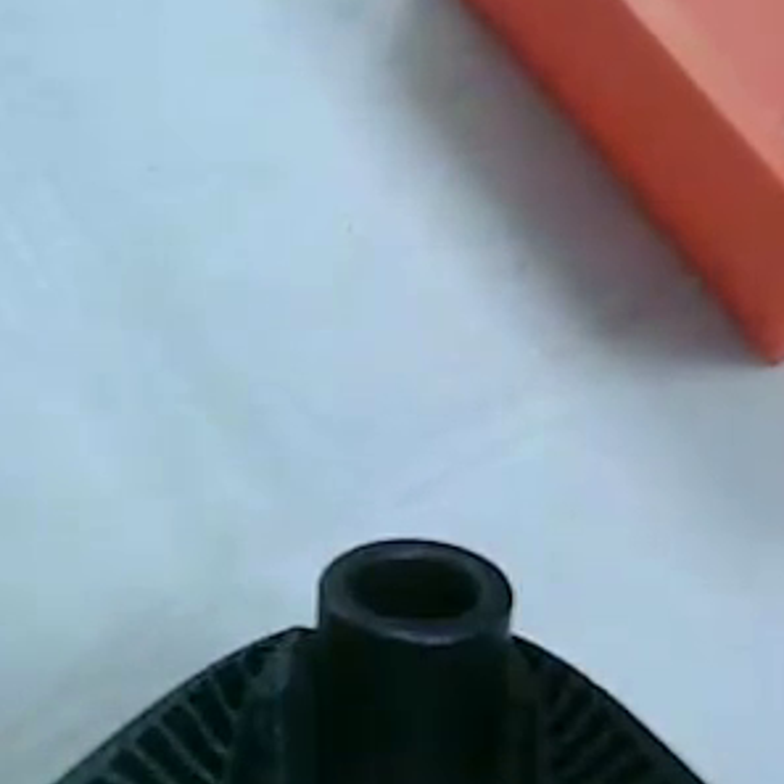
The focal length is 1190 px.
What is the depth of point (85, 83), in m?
0.218
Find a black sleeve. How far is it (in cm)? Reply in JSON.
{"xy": [413, 751], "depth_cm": 12.2}
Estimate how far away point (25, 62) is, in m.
0.221
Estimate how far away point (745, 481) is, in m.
0.186
